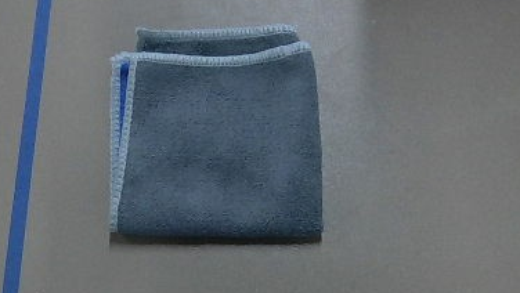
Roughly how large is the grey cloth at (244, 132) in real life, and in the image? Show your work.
Real span ~ 12.6 cm
Edges: (112, 132), (318, 132)
Apparent span = 318 - 112 = 206 px
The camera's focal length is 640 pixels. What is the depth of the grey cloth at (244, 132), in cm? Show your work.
Distance from the camera = focal length * real span / apparent span = 640 * 12.6 / 206 = 39.1 cm
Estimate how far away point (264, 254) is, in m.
0.374
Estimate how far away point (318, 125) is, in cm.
37.4
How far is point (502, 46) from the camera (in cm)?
39.3
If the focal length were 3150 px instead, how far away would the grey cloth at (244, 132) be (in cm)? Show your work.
Distance from the camera = focal length * real span / apparent span = 3150 * 12.6 / 206 = 192.7 cm
